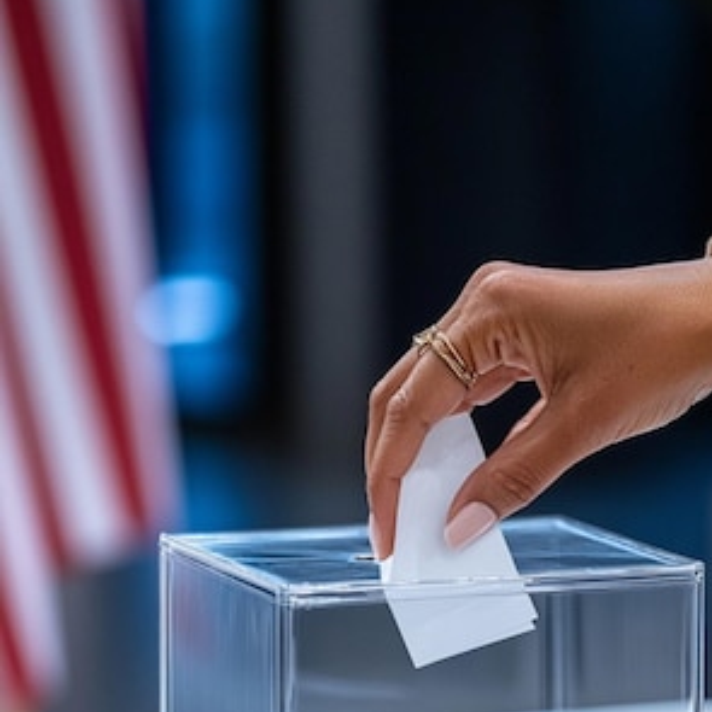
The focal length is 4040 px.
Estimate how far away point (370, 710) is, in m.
1.496
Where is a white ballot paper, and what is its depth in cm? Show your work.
Position in the image: (445, 563)
Edges: (435, 425), (459, 652)
Size in the image = √((459 − 435)² + (652 − 425)²) = 228 px
Real size ≈ 8.2 cm
Depth = focal length × real size / size in the image = 4040 × 8.2 / 228 = 145.3 cm
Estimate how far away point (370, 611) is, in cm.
145.0
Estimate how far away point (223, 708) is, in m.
1.530
